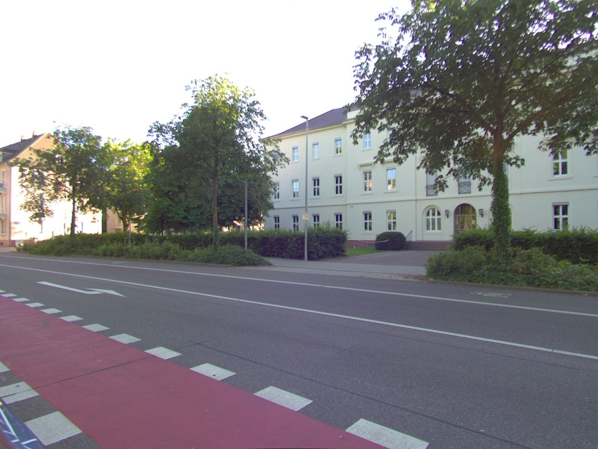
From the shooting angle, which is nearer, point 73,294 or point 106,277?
point 73,294

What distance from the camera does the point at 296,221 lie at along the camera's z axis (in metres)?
44.3

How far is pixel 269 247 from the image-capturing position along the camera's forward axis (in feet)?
79.9

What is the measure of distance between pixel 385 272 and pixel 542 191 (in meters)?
19.0

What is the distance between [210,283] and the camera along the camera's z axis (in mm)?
11336

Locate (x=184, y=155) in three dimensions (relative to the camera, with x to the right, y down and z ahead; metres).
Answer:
(-5.74, -3.37, 18.70)

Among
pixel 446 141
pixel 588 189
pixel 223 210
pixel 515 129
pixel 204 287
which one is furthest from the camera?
pixel 223 210

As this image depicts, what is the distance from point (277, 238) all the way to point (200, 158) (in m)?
7.88

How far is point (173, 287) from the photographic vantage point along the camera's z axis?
10405 mm

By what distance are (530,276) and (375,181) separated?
1053 inches

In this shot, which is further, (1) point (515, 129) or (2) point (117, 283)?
(1) point (515, 129)

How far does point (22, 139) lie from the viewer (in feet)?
202

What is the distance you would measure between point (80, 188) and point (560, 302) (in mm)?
31900

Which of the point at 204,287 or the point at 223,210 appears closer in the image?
the point at 204,287

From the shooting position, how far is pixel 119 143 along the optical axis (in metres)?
47.5

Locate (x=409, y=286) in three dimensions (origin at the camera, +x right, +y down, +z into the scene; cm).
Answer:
(329, 179, 1109)

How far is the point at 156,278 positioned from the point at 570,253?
51.7 ft

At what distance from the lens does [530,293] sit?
991 centimetres

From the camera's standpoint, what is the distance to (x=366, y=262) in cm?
2189

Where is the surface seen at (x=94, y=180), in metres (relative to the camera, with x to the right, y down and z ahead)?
(-16.05, -3.36, 29.13)

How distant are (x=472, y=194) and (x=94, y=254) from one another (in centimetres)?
3013

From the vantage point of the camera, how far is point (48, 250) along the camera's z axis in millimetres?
30351

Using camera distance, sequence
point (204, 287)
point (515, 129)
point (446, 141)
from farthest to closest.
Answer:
point (515, 129)
point (446, 141)
point (204, 287)
